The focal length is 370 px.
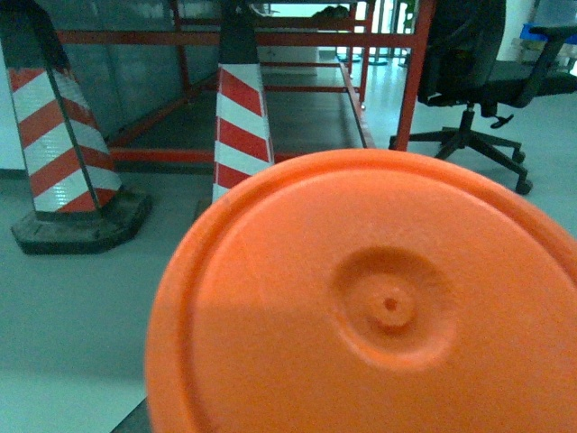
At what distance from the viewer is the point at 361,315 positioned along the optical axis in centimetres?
7.3

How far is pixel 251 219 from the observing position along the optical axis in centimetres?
8.3

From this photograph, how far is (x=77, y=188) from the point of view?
3.510ft

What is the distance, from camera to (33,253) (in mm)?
1085

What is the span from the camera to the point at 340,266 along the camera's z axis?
0.077 m

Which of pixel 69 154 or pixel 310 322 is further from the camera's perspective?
pixel 69 154

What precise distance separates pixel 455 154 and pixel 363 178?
196.1cm

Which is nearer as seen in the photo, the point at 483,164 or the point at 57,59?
the point at 57,59

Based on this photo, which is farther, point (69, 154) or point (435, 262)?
point (69, 154)

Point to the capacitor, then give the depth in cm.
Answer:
[380,307], 7.2 cm

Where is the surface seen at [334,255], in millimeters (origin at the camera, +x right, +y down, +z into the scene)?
(8, 6, 78)

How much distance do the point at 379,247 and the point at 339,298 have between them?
14 mm

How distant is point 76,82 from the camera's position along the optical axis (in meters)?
1.054

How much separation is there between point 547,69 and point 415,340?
5.244 ft

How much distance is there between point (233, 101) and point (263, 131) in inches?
4.51

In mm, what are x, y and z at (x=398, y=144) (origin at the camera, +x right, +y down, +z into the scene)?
(384, -303, 1357)

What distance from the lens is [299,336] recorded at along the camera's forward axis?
72 millimetres

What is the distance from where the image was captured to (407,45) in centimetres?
116.3
